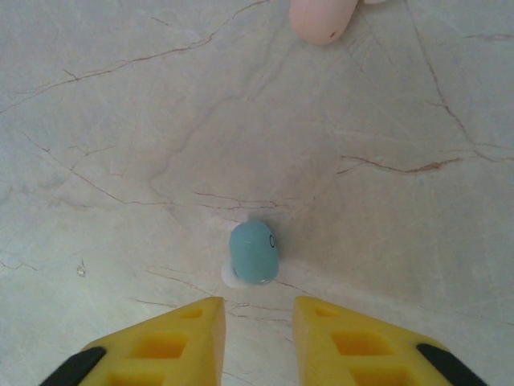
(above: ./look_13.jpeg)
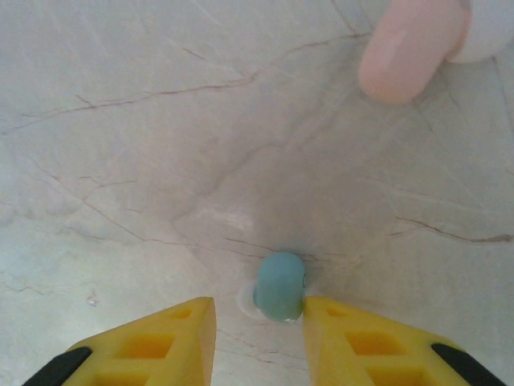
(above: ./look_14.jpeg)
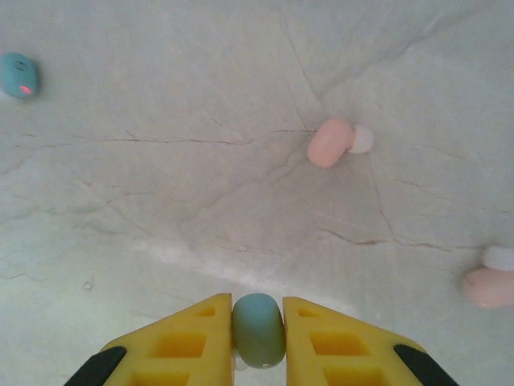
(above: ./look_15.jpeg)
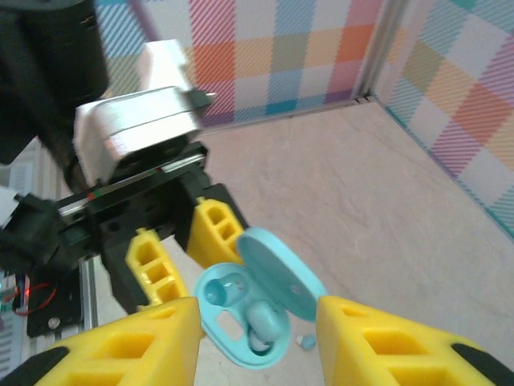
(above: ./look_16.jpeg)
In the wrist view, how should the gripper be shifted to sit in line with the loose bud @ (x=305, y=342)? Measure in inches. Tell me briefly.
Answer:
That's 2.8 inches to the right and 12.0 inches down.
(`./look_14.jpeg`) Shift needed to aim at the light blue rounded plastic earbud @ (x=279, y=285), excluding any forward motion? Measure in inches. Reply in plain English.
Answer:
Needs 0.2 inches to the right and 0.3 inches up to point at the light blue rounded plastic earbud @ (x=279, y=285).
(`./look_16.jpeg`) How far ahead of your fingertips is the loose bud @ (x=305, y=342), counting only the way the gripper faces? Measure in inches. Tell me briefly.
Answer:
Around 9.2 inches to go.
